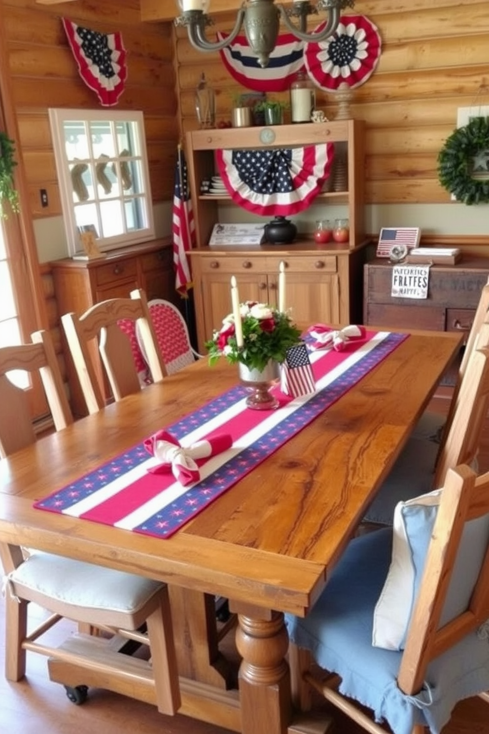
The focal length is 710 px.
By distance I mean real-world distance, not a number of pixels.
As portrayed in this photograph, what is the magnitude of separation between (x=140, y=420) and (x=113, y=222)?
2.69 meters

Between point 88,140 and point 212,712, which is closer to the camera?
point 212,712

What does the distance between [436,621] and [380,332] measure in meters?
1.77

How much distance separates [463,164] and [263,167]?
122cm

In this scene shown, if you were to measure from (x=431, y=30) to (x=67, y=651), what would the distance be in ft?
12.9

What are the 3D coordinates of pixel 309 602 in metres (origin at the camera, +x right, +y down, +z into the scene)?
(0.12, 0.43, 1.30)

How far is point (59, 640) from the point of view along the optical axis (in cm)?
234

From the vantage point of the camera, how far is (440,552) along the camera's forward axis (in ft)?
4.16

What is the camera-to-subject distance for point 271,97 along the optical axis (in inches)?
184

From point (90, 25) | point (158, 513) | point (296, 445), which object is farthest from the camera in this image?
point (90, 25)

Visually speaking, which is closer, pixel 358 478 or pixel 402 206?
pixel 358 478

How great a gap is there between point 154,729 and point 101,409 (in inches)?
38.1

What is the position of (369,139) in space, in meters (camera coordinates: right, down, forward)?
(0.81, -1.47, 4.57)

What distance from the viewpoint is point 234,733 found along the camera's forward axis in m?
1.90

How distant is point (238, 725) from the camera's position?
182cm

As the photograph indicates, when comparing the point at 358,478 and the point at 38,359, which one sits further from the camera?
the point at 38,359

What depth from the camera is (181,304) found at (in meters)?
5.04

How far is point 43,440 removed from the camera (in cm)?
205

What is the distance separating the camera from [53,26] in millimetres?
3877

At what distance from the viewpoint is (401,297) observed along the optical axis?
4223mm

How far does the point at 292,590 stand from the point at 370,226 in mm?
3752

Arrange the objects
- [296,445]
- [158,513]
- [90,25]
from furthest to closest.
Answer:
[90,25] → [296,445] → [158,513]

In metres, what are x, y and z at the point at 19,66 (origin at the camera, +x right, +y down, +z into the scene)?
(-1.17, -1.56, 3.68)
